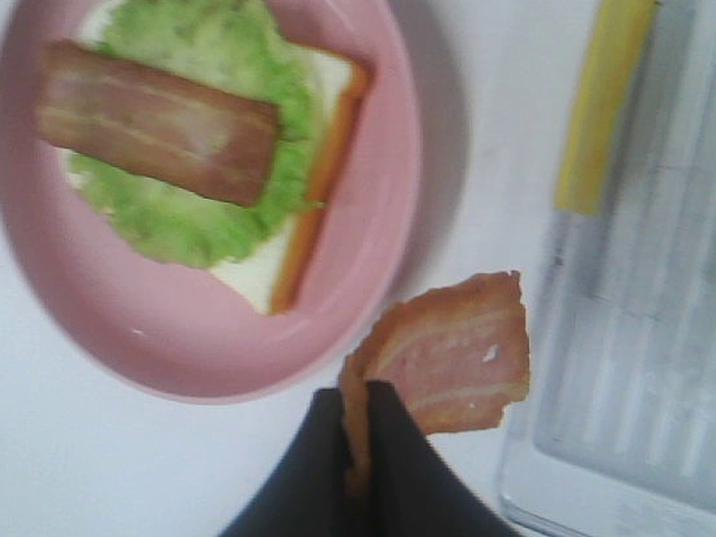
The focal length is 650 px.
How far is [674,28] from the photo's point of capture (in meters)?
0.22

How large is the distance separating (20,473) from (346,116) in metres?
0.26

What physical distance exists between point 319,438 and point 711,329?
18.5 centimetres

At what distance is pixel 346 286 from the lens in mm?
264

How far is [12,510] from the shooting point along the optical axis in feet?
1.15

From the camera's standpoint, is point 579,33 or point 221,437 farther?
point 221,437

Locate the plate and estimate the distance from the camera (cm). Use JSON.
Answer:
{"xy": [375, 280], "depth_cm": 24.2}

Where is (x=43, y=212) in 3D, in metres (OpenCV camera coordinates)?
(-0.146, -0.026, 0.302)

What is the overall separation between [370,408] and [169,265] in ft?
0.69

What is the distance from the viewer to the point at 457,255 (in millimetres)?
257

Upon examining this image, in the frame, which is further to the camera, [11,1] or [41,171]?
[41,171]

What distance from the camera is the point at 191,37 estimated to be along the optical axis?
0.25m

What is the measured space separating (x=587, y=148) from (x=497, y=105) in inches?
2.60

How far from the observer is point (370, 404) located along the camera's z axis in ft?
0.35

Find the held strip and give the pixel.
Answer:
(447, 362)

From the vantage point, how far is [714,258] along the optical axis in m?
0.23

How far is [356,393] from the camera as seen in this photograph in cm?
11.2

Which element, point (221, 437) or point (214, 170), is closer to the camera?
point (214, 170)

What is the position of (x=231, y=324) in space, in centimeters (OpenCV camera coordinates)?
(-5.5, 2.5, 28.6)
